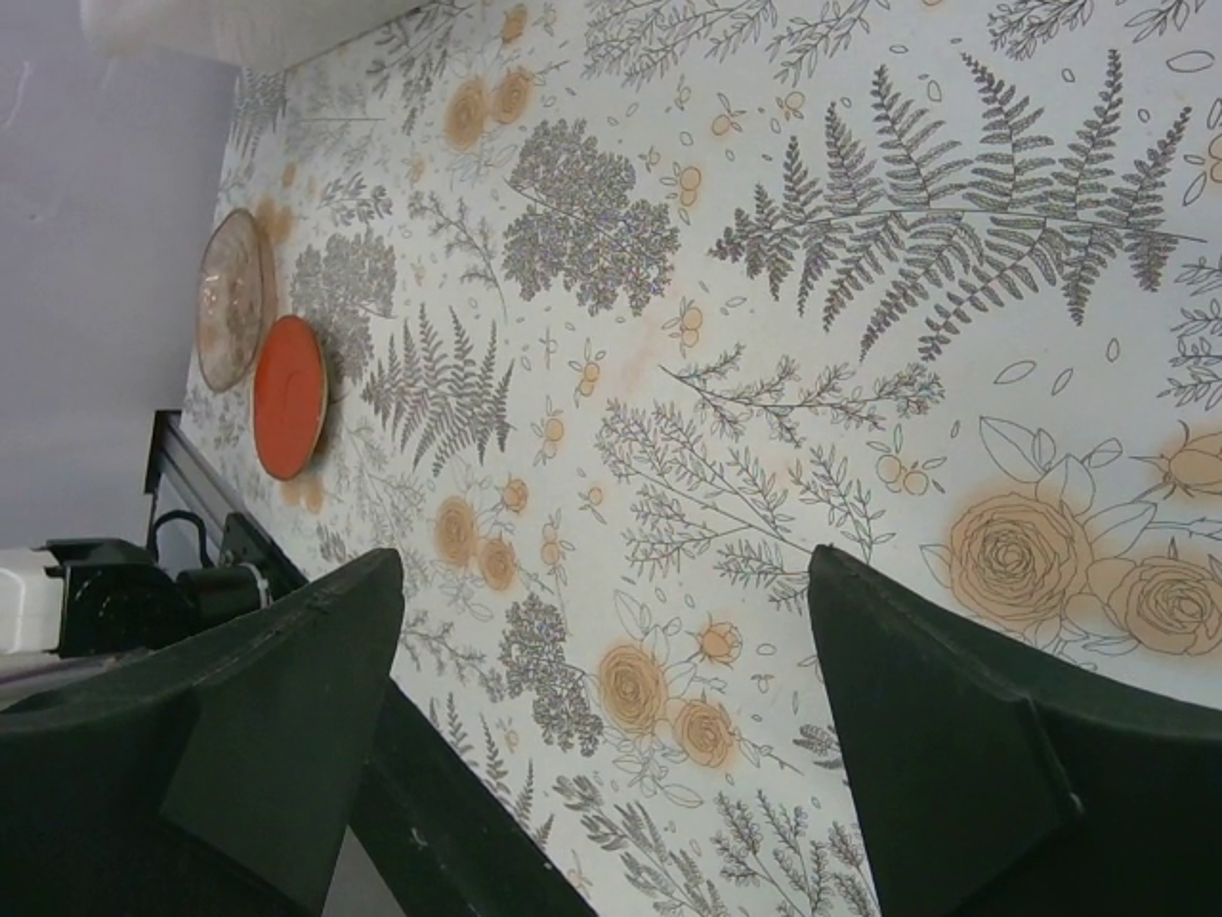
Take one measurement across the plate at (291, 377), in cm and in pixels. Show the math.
Physical span ≈ 11.7 cm
Opposite edges: (283, 479), (296, 317)
Span in the image = √((296 − 283)² + (479 − 317)²) = 163 px
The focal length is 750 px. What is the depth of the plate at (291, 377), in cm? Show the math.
Distance = focal length × physical span ÷ span in the image = 750 × 11.7 ÷ 163 = 53.8 cm
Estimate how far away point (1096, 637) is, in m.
0.214
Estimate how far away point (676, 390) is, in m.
0.320
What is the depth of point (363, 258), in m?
0.502
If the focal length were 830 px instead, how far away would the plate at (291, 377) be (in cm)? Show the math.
Distance = focal length × physical span ÷ span in the image = 830 × 11.7 ÷ 163 = 59.6 cm
